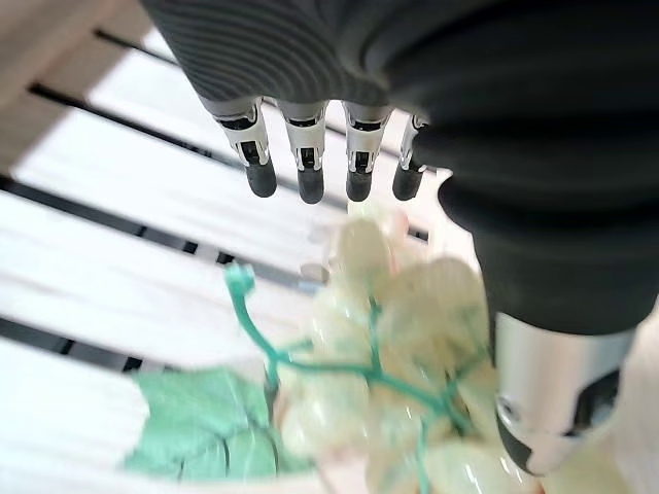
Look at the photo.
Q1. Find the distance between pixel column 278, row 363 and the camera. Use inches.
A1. 7.9 in

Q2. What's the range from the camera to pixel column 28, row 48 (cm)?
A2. 21.1 cm

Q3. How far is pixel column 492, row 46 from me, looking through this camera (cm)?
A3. 4.5 cm

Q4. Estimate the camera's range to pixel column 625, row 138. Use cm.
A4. 4.7 cm

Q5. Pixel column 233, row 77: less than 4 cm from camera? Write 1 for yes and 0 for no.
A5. 0

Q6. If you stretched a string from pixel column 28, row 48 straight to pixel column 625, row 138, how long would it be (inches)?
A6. 12.8 in

